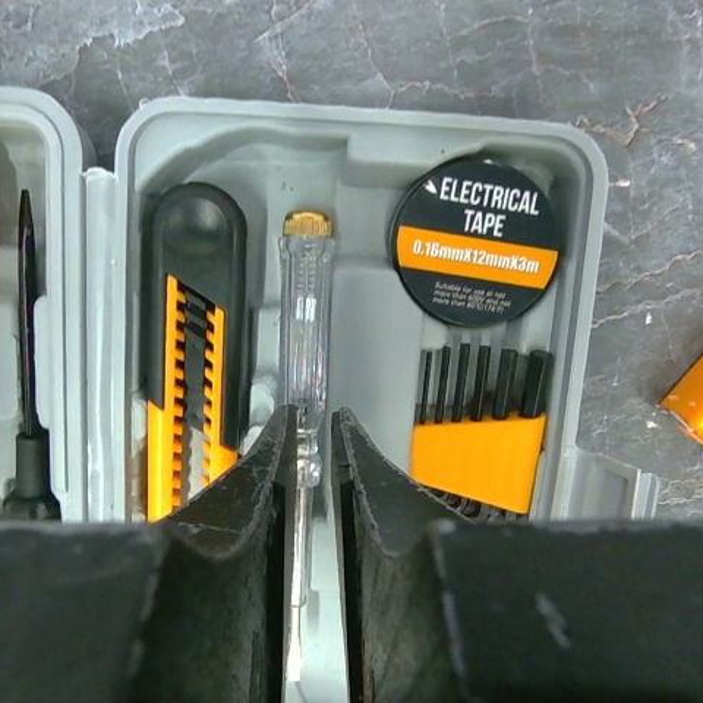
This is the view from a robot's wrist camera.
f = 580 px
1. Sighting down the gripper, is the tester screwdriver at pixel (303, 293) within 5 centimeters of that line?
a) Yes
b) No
a
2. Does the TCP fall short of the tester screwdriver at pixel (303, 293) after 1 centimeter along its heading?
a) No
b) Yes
b
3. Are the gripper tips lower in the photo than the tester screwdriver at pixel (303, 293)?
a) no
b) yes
b
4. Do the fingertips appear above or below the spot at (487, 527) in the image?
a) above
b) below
a
